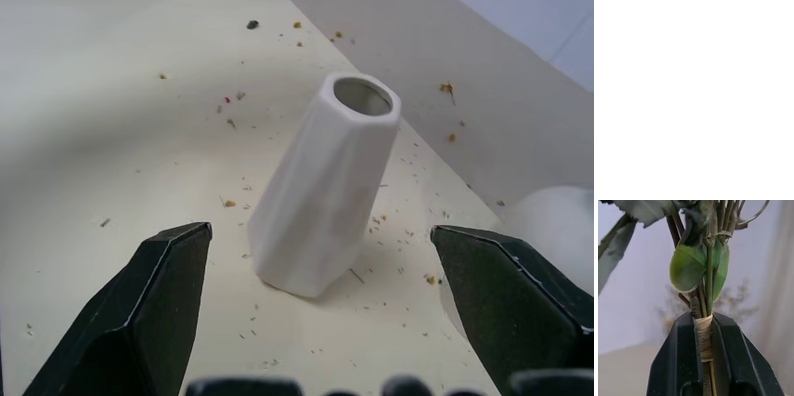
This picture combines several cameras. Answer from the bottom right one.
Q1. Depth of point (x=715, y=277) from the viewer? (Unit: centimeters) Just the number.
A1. 8.6

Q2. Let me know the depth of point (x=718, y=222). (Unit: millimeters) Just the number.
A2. 84

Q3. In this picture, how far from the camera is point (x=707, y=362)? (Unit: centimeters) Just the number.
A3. 9.2

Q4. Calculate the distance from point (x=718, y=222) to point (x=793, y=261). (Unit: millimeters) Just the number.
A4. 1223

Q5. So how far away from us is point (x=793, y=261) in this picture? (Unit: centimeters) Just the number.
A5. 118.7

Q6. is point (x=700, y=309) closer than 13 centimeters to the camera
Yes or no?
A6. yes

